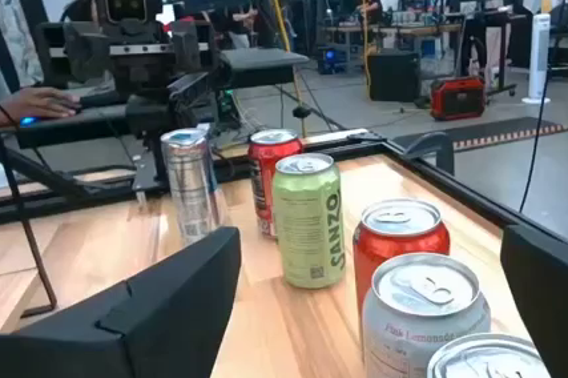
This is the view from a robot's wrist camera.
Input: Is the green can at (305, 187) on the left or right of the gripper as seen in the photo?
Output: Left, judging by the image.
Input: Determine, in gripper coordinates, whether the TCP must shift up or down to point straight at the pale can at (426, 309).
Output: To aim directly at the pale can at (426, 309), the end effector must shift, in its own frame, down.
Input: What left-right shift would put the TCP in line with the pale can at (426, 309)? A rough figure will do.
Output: From here, 0.03 meters to the right.
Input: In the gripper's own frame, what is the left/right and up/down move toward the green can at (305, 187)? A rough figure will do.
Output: Move the gripper 0.04 meters to the left and 0.09 meters down.
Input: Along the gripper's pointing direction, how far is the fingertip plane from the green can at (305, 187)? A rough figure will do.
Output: Roughly 0.26 meters.
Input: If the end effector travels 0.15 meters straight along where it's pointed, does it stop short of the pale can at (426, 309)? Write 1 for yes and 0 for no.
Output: 0
